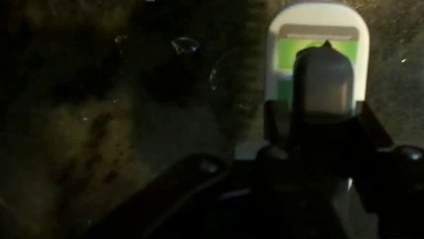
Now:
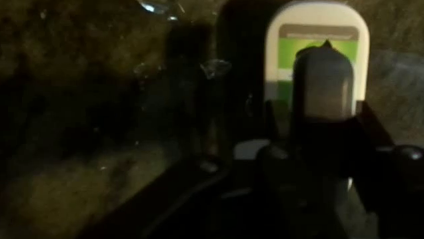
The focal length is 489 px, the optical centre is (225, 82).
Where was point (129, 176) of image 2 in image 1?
[107, 128]
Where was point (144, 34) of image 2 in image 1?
[125, 11]
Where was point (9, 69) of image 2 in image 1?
[15, 30]
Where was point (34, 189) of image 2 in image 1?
[29, 130]
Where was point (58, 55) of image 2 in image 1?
[54, 22]
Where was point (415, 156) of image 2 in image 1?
on the gripper
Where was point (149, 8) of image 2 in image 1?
out of view
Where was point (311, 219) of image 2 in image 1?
on the gripper
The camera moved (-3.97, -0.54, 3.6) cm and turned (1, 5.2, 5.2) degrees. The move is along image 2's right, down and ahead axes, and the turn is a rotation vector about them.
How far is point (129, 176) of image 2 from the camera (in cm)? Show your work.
In image 1: (107, 128)
Lens distortion: small
Corrected for the turn = (107, 128) rotated by (-1, -5.2, -5.2) degrees = (64, 151)
Parallax in x = 64 − 129 = -65 px
Pixels from centre = 64 − 225 = -161 px
Depth = (focal length × move right − pixels from centre × move ahead) / parallax = (489 × (-3.97) − (-161) × 3.6) / (-65) = (-1941.33 − (-579.6)) / (-65) = -1361.73 / (-65) = 20.9 cm
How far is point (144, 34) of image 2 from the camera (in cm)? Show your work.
In image 1: (125, 11)
Lens distortion: small
Corrected for the turn = (125, 11) rotated by (-1, -5.2, -5.2) degrees = (72, 30)
Parallax in x = 72 − 144 = -72 px
Pixels from centre = 72 − 225 = -153 px
Depth = (focal length × move right − pixels from centre × move ahead) / parallax = (489 × (-3.97) − (-153) × 3.6) / (-72) = (-1941.33 − (-550.8)) / (-72) = -1390.53 / (-72) = 19.3 cm
